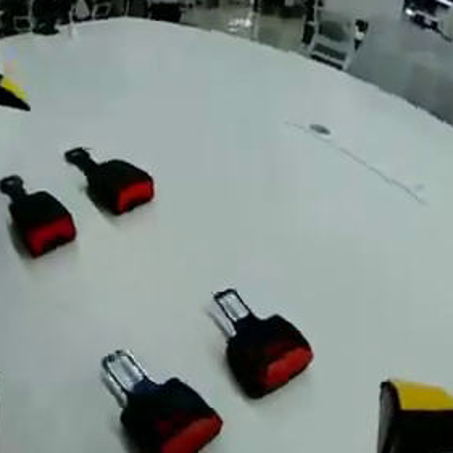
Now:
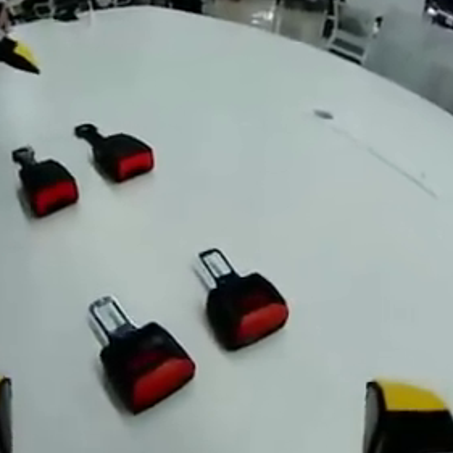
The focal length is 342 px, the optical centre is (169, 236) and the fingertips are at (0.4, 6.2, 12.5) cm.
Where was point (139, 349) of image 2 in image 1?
[162, 408]
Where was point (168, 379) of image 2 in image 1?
[195, 438]
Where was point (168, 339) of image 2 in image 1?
[192, 395]
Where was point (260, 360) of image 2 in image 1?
[285, 407]
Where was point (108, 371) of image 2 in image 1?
[129, 431]
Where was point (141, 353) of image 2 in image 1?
[165, 413]
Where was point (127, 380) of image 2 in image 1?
[153, 442]
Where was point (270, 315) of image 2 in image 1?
[295, 360]
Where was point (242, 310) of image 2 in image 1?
[267, 357]
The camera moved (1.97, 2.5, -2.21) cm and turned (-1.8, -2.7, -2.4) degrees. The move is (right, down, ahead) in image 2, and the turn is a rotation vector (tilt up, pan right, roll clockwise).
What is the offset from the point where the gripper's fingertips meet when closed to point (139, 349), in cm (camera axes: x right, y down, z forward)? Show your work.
Same point in image 1: (162, 408)
Lens distortion: too large to triangulate
Estimated depth ≈ 20.9 cm
Right of the camera ≈ -1.9 cm
Down from the camera ≈ 7.2 cm
From the fingertips = (right, down, depth) - fingertips = (-1.9, 7.2, 20.9) - (0.4, 6.2, 12.5) = (-2.3, 1.0, 8.4) cm
If I closed now, would that point be between the fingertips? no
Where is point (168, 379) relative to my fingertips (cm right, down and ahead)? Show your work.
Same point in image 1: (195, 438)
Lens distortion: too large to triangulate
Estimated depth ≈ 19.9 cm
Right of the camera ≈ -0.1 cm
Down from the camera ≈ 8.9 cm
From the fingertips = (right, down, depth) - fingertips = (-0.1, 8.9, 19.9) - (0.4, 6.2, 12.5) = (-0.5, 2.7, 7.4) cm
If I closed now, would that point be between the fingertips? no
